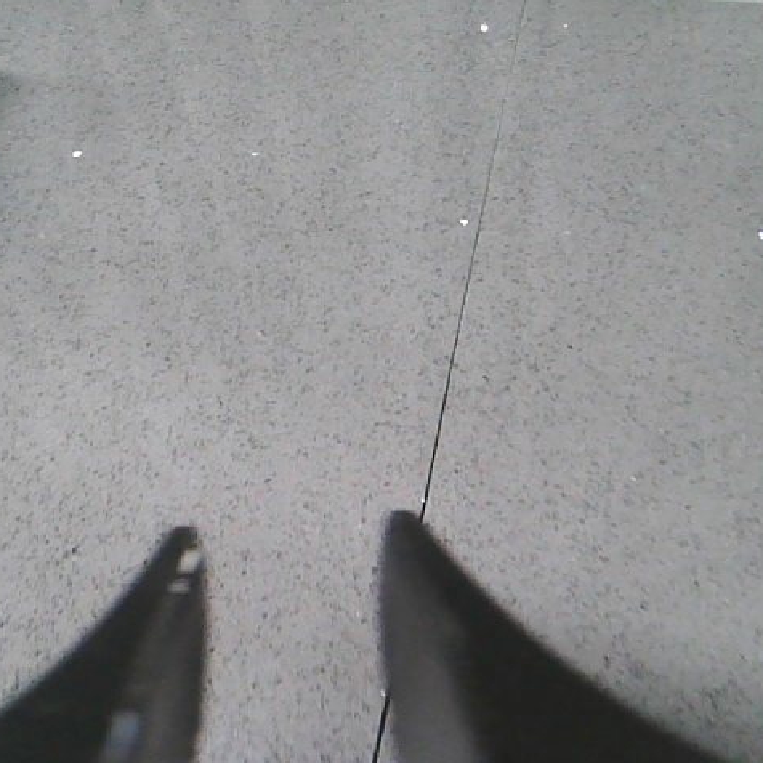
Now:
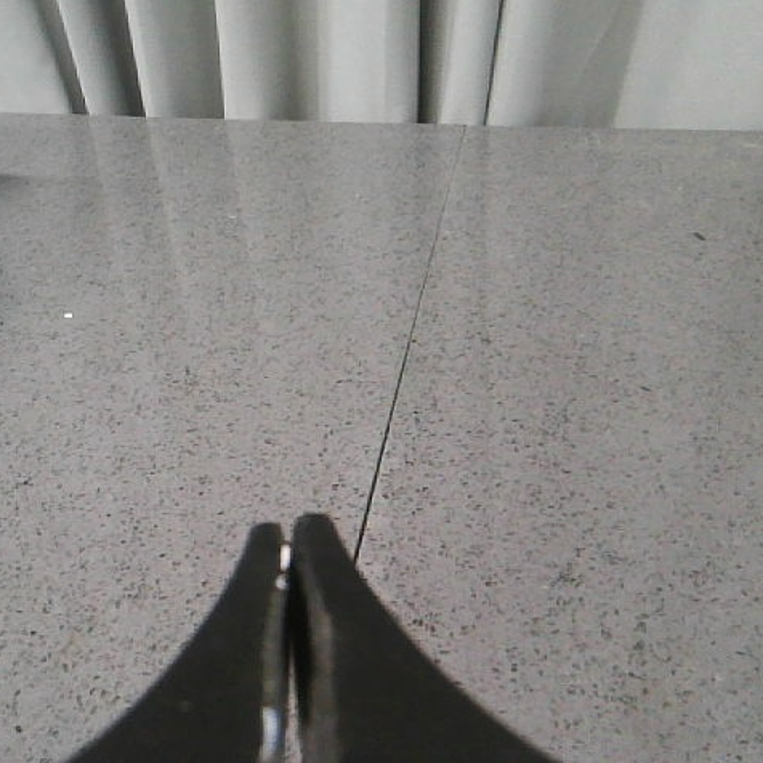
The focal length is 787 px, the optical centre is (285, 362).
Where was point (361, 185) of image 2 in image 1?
[401, 100]
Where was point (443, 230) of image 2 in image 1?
[493, 184]
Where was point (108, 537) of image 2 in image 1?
hidden
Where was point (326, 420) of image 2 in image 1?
[364, 479]
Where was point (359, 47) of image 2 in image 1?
out of view
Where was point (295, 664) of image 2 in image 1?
on the gripper
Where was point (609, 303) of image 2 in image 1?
[671, 313]
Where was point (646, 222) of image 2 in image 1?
[726, 177]
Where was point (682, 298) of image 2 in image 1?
[751, 309]
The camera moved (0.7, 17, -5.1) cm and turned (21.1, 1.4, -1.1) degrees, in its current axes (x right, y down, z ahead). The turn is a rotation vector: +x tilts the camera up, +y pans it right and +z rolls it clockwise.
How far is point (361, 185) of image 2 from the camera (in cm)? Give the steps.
Same point in image 1: (401, 100)
Lens distortion: small
Without the rotation = (401, 100) rotated by (-21.1, -1.4, 1.1) degrees = (378, 401)
Shift in y = 401 - 185 = 216 px
Pixels from centre = 401 - 362 = 39 px
Depth = (focal length × move down - pixels from centre × move ahead) / shift = (787 × 17 - 39 × (-5.1)) / 216 = (13379 - (-198.9)) / 216 = 13577.9 / 216 = 62.9 cm
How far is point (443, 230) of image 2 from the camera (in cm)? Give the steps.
Same point in image 1: (493, 184)
Lens distortion: small
Without the rotation = (493, 184) rotated by (-21.1, -1.4, 1.1) degrees = (470, 482)
Shift in y = 482 - 230 = 252 px
Pixels from centre = 482 - 362 = 120 px
Depth = (focal length × move down - pixels from centre × move ahead) / shift = (787 × 17 - 120 × (-5.1)) / 252 = (13379 - (-612)) / 252 = 13991 / 252 = 55.5 cm
